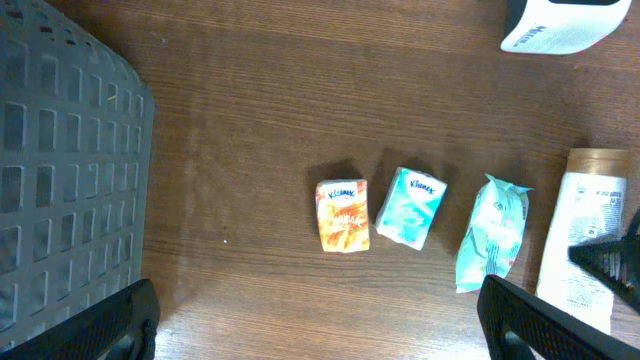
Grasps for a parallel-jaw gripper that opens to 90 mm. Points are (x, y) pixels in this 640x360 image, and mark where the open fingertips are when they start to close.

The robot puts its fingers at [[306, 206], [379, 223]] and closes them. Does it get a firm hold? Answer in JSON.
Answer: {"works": false, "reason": "blocked"}

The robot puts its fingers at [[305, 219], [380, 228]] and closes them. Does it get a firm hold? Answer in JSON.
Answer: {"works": false, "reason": "blocked"}

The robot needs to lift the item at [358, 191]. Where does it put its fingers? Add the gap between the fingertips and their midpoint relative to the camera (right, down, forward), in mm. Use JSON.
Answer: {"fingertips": [[337, 253], [342, 174]], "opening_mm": 90, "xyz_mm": [21, 38, 366]}

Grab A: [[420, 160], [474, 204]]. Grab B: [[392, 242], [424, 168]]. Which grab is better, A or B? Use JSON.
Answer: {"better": "B", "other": "slips"}

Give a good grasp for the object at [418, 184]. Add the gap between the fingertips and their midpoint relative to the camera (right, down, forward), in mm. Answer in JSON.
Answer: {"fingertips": [[375, 193], [436, 217]], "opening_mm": 73, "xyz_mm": [94, 27, 362]}

